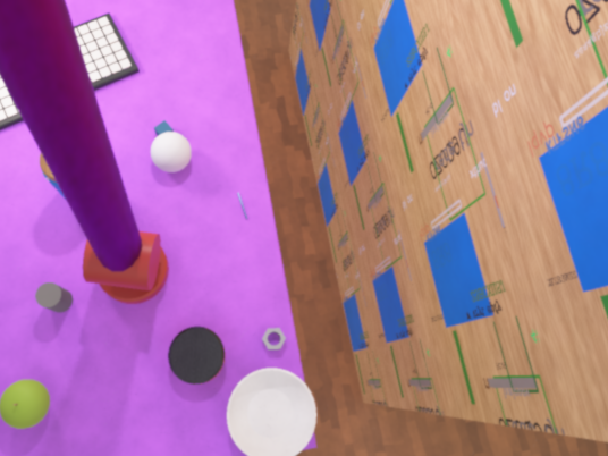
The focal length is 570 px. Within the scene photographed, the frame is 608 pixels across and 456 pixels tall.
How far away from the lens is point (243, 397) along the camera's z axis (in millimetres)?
858

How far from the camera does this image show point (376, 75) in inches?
44.14

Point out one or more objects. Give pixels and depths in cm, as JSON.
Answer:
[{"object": "ball", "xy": [170, 152], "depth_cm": 89.3}, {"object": "bowl", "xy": [271, 415], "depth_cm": 86.6}, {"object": "cylinder", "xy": [53, 297], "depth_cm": 81.5}]

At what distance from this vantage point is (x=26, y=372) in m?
0.84

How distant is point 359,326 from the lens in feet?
5.29

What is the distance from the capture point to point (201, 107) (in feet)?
3.25

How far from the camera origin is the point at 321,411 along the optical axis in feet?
5.55

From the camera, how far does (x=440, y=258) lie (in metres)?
0.95
